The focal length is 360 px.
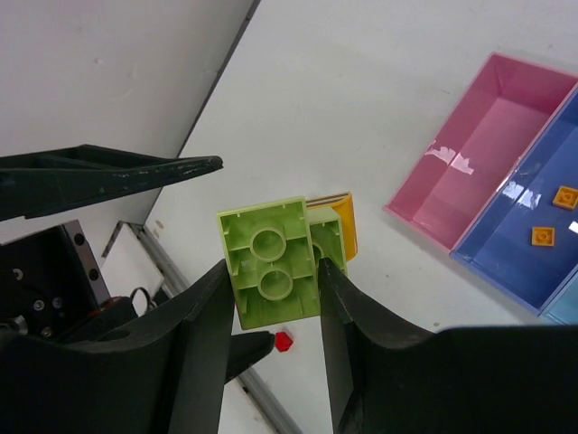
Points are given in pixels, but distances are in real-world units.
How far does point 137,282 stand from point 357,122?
50.0 centimetres

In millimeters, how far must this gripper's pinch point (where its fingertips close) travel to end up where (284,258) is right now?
16

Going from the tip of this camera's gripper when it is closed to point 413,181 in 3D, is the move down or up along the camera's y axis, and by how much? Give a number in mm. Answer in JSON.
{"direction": "up", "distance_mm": 56}

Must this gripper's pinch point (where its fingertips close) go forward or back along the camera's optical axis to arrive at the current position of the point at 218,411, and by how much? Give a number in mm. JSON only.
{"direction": "back", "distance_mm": 46}

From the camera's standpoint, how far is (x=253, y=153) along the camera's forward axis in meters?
0.559

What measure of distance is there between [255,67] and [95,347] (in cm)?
60.1

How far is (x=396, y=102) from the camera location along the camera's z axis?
430 millimetres

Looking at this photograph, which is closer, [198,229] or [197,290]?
[197,290]

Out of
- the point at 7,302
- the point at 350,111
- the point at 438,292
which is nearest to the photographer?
the point at 7,302

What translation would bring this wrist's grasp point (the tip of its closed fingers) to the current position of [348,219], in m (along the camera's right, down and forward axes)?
(0.034, -0.019, 0.028)

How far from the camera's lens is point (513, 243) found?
0.330 meters

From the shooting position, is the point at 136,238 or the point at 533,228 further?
the point at 136,238

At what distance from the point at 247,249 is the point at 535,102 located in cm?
34.3

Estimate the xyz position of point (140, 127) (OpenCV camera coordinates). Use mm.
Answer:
(-291, -179, 686)

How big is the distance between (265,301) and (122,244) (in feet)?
2.252

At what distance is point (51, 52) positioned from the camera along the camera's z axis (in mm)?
532

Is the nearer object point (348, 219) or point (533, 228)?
point (348, 219)

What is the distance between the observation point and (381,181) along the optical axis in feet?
1.390

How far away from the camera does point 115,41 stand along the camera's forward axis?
1.910 feet

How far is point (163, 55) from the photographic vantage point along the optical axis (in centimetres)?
64.9

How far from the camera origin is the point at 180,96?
71.2 cm

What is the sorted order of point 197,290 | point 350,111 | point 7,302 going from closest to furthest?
1. point 197,290
2. point 7,302
3. point 350,111

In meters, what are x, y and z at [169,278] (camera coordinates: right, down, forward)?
(-0.215, 0.103, 0.630)

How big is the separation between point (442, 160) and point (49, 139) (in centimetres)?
60.7

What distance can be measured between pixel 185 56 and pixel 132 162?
59.1 cm

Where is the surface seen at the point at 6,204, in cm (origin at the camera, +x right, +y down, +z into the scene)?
(-9.9, -0.5, 12.2)

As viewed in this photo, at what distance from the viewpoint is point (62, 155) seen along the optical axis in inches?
6.74
